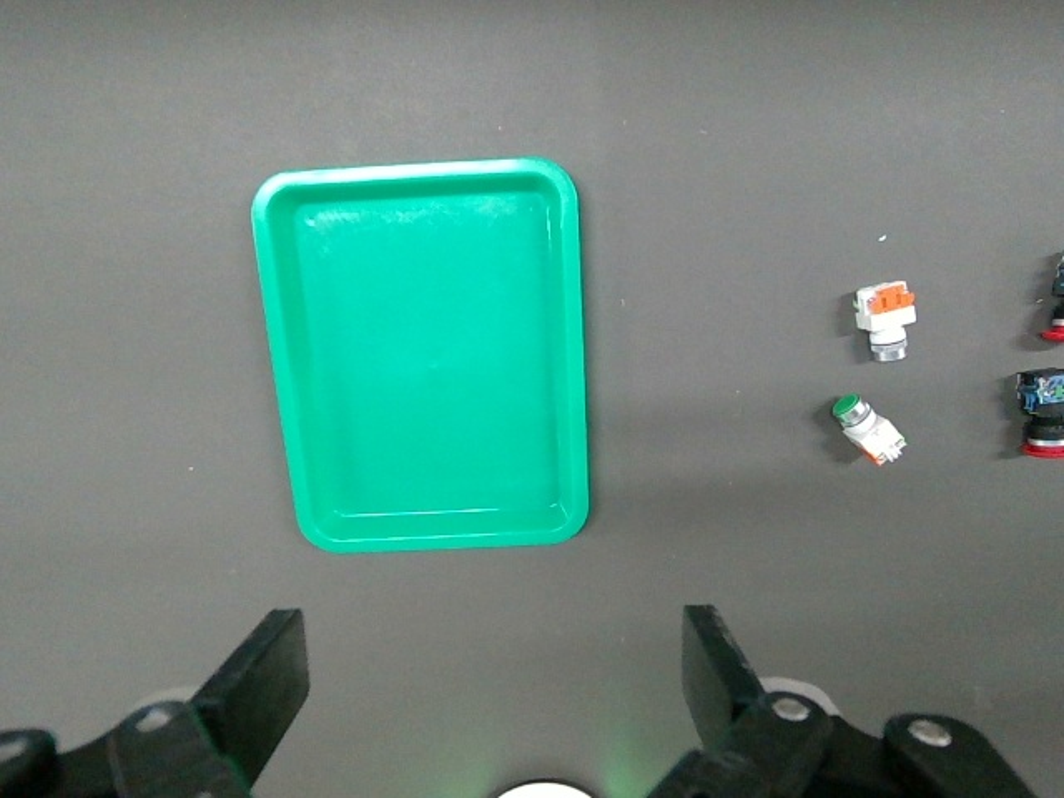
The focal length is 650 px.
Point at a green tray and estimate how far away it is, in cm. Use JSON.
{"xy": [423, 281], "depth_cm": 55.5}
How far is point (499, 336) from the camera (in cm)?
56.6
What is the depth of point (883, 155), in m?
0.530
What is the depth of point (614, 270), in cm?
55.3
